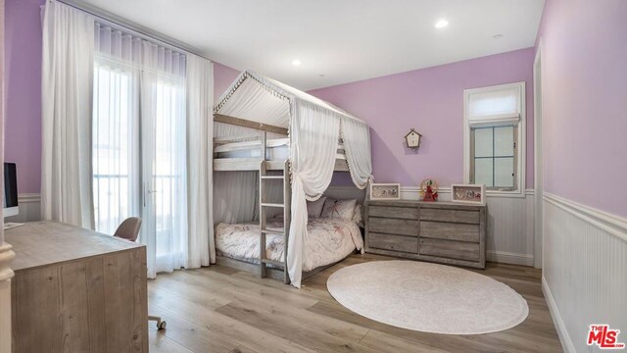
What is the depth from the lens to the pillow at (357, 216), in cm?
448.0
